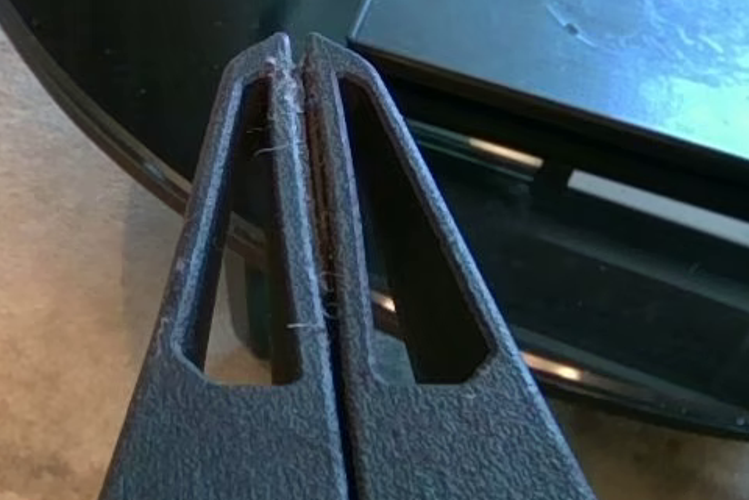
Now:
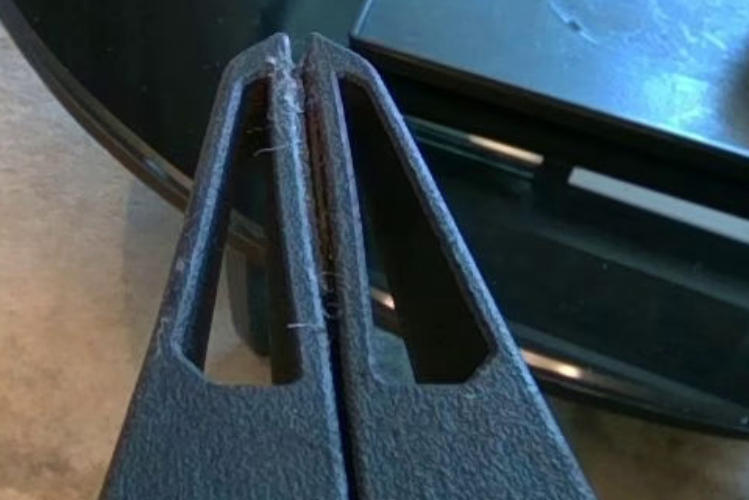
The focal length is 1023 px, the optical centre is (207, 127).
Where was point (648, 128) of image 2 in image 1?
[645, 131]
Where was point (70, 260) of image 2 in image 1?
[70, 263]
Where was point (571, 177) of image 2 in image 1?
[570, 180]
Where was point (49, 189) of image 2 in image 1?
[48, 193]
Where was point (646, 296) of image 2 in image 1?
[643, 297]
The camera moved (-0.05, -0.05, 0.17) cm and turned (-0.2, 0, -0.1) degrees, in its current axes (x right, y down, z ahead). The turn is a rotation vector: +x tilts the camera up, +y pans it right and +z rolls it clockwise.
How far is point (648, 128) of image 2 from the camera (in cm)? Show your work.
In image 1: (645, 131)
Lens distortion: small
Corrected for the turn = (645, 131) rotated by (0.2, 0, 0.1) degrees = (645, 128)
Parallax in x = 645 − 648 = -3 px, too small to triangulate
Depth ≈ 49.0 cm
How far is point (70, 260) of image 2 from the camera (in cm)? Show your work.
In image 1: (70, 263)
Lens distortion: small
Corrected for the turn = (70, 263) rotated by (0.2, 0, 0.1) degrees = (70, 259)
Parallax in y = 259 − 260 = -1 px, too small to triangulate
Depth ≈ 96.3 cm
